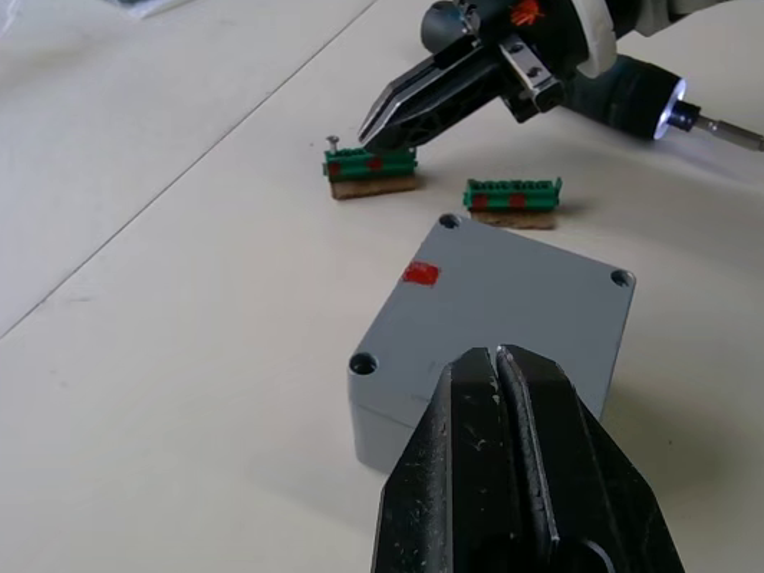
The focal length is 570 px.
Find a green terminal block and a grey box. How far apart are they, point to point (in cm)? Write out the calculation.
Green terminal block: at (484, 196), depth ≈ 27.8 cm
Grey box: at (481, 285), depth ≈ 18.6 cm
Gap in the image plane ≈ 5.1 cm
Depth gap = 27.8 - 18.6 = 9.2 cm
Total distance = sqrt(gap in the image plane^2 + depth gap^2) = sqrt(5.1^2 + 9.2^2) = 10.5 cm
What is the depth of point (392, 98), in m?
0.264
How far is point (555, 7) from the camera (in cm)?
23.7
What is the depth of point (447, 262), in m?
0.191
